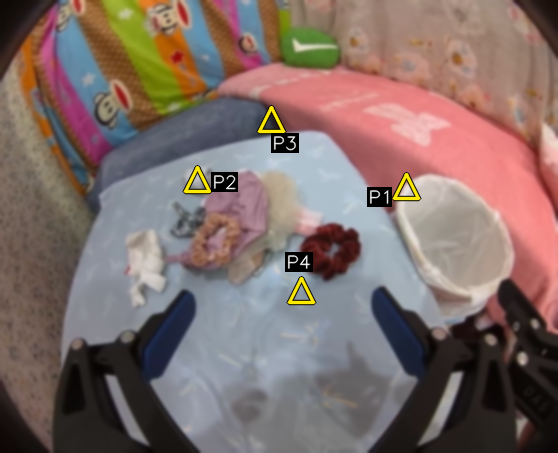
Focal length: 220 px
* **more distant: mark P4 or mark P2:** Mark P2
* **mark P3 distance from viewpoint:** 31.1 in
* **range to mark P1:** 13.0 in
